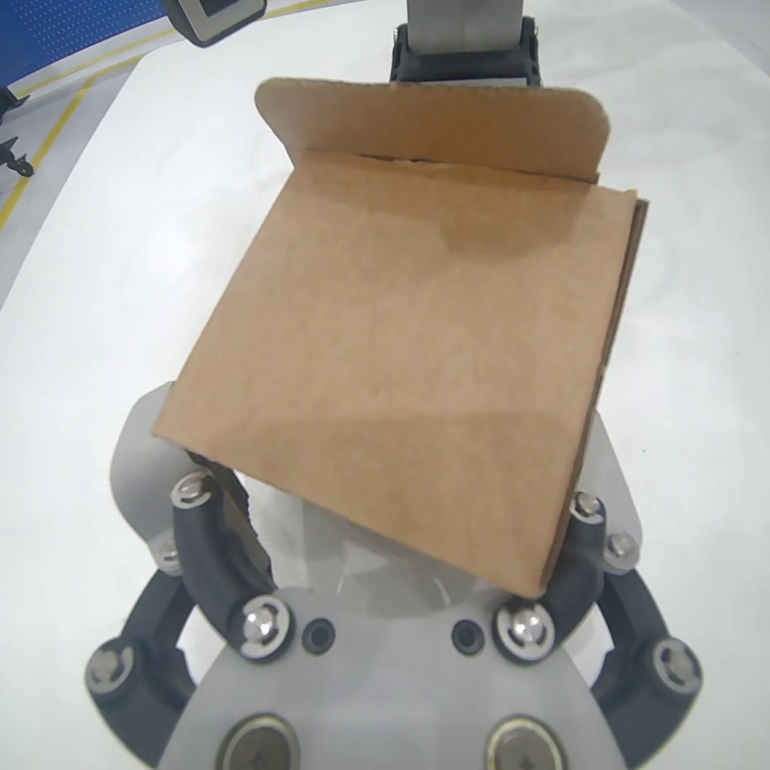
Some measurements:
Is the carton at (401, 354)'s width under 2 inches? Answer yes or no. no
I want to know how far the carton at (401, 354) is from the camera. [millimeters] roughly 68 millimeters
